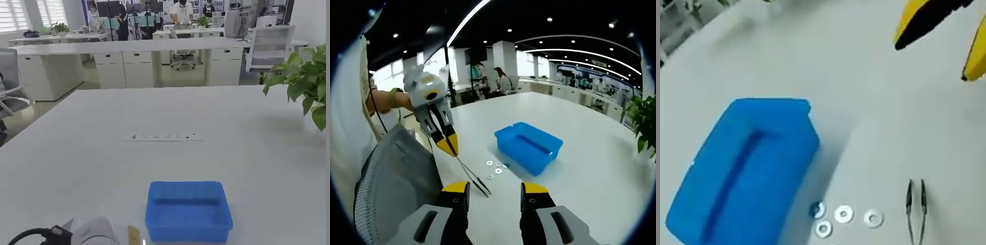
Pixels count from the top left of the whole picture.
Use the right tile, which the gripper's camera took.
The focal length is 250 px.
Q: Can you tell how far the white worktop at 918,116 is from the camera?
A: It's roughly 25.2 cm from the lens.
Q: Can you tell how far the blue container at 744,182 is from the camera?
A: It's roughly 27.4 cm from the lens.
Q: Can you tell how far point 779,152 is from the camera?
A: It's roughly 28.4 cm from the lens.
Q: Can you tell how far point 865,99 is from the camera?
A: It's roughly 29.7 cm from the lens.
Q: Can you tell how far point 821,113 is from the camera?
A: It's roughly 30.6 cm from the lens.
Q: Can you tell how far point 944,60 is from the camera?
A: It's roughly 30.5 cm from the lens.
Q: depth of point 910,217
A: The depth is 18.3 cm.
